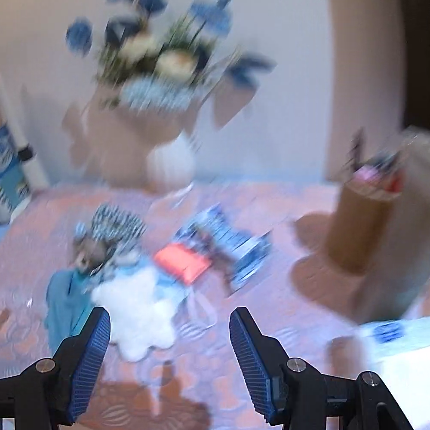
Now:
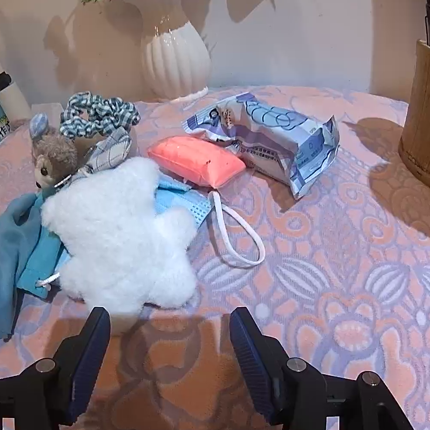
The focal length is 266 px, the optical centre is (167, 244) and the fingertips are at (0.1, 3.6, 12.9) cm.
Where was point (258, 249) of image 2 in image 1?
[210, 318]
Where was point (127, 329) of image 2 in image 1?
[139, 359]
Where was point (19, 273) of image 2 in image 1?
[72, 328]
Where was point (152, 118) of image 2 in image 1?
[149, 213]
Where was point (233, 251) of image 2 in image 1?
[197, 319]
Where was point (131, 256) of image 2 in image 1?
[144, 322]
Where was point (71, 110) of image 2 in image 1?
[99, 217]
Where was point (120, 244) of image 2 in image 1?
[139, 316]
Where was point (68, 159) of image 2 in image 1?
[101, 256]
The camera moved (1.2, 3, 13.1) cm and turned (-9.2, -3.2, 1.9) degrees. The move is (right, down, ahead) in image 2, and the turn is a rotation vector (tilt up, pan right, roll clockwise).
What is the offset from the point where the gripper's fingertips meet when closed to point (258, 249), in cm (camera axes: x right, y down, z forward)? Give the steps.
Same point in image 1: (210, 318)
Lens distortion: small
Without the rotation = (210, 318) rotated by (9.2, 3.2, -1.9) degrees = (226, 272)
Shift in x = 226 − 258 = -32 px
Pixels from centre = 226 − 167 = 59 px
Depth = (focal length × move right − pixels from centre × move ahead) ÷ shift = (266 × 1.2 − 59 × 13.1) ÷ (-32) = (319.2 − 772.9) ÷ (-32) = -453.7 ÷ (-32) = 14.2 cm
Right of the camera ≈ 5.1 cm
Down from the camera ≈ 0.2 cm
Offset = (right, down, depth) − fingertips = (5.1, 0.2, 14.2) − (0.1, 3.6, 12.9) = (5.0, -3.4, 1.3) cm
Would closing now pinch that exact spot? no
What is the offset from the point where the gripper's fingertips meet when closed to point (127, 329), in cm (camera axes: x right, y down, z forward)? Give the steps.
Same point in image 1: (139, 359)
Lens distortion: small
Without the rotation = (139, 359) rotated by (9.2, 3.2, -1.9) degrees = (158, 311)
Shift in x = 158 − 127 = 31 px
Pixels from centre = 158 − 167 = -9 px
Depth = (focal length × move right − pixels from centre × move ahead) ÷ shift = (266 × 1.2 − (-9) × 13.1) ÷ 31 = (319.2 − (-117.9)) ÷ 31 = 437.1 ÷ 31 = 14.1 cm
Right of the camera ≈ -2.2 cm
Down from the camera ≈ 4.7 cm
Offset = (right, down, depth) − fingertips = (-2.2, 4.7, 14.1) − (0.1, 3.6, 12.9) = (-2.3, 1.1, 1.2) cm
Would closing now pinch that exact spot? maybe
